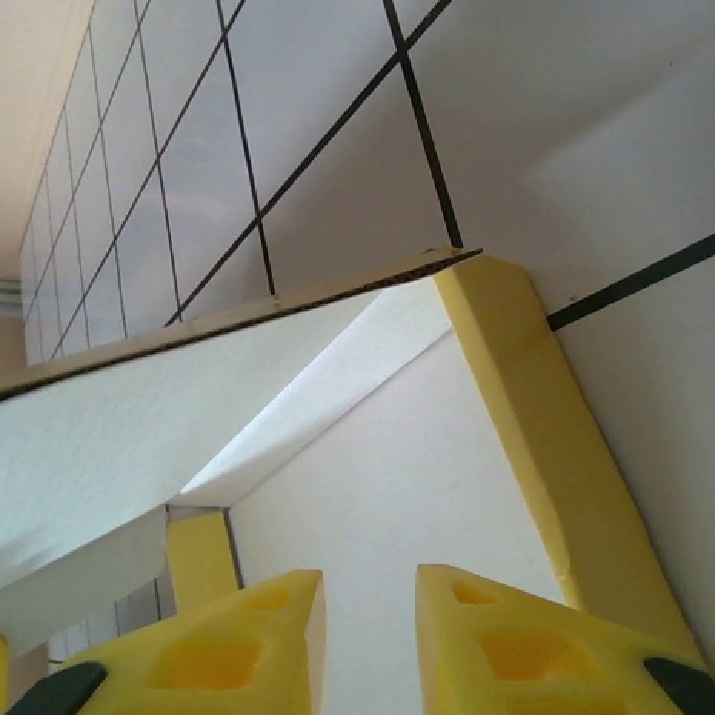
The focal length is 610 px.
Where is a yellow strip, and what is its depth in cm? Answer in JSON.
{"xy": [199, 552], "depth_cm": 28.0}
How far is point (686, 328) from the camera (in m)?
0.12
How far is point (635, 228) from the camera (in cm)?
12.8
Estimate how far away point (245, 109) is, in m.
0.27
